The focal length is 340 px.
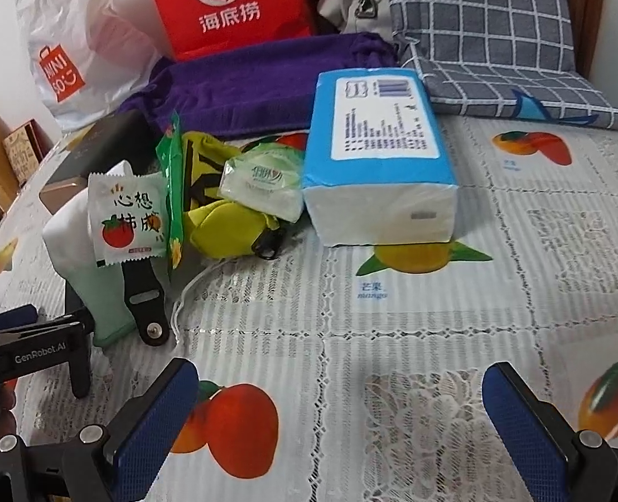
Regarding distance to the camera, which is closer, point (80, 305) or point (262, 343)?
point (262, 343)

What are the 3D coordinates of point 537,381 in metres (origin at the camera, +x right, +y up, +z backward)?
(0.122, -0.070, -0.146)

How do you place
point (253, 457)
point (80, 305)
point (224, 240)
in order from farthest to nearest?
1. point (80, 305)
2. point (224, 240)
3. point (253, 457)

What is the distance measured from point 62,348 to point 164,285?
87 mm

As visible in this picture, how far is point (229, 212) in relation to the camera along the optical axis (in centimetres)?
21.0

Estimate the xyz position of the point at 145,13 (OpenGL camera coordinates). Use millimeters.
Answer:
(-326, 457, -492)

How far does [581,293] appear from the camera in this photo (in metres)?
0.170

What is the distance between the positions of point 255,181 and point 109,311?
13.8cm

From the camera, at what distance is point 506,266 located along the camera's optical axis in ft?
0.641

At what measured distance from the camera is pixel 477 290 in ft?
0.622

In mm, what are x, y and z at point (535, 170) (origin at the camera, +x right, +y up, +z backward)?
(193, 72, -244)

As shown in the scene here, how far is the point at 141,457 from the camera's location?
0.068 metres

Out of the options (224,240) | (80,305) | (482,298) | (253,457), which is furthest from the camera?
(80,305)

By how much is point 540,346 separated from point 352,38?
1.448 feet

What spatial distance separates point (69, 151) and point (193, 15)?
28.9 cm

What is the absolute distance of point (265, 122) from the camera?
1.053 ft

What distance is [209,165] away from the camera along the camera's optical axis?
0.252m

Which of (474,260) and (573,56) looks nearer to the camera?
(474,260)

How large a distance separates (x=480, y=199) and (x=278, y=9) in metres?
0.399

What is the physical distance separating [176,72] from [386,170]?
460 mm

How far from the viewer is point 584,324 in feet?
0.517

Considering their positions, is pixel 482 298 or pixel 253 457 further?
pixel 482 298

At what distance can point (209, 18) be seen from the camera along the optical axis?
0.421 m
